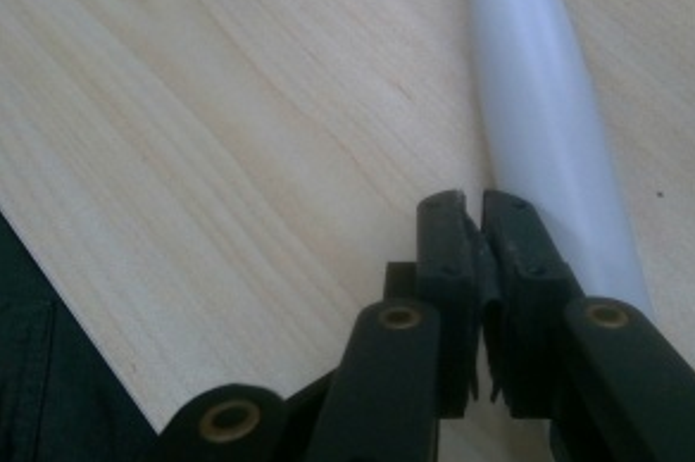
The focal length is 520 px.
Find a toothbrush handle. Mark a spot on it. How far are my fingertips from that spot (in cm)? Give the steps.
Where the fingertips would meet: pixel (463, 237), depth ≈ 11.2 cm
Toothbrush handle: pixel (539, 91), depth ≈ 11.8 cm
Forward = object depth - fingertip depth = 11.8 - 11.2 = 0.6 cm
Right of the fingertips ≈ 1.8 cm
Down from the fingertips ≈ -3.3 cm
Straight-line distance = sqrt(forward^2 + right^2 + down^2) = sqrt(0.6^2 + 1.8^2 + (-3.3)^2) = 3.8 cm
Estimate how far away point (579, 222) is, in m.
0.096
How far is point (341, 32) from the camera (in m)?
0.140
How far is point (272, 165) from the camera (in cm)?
13.3
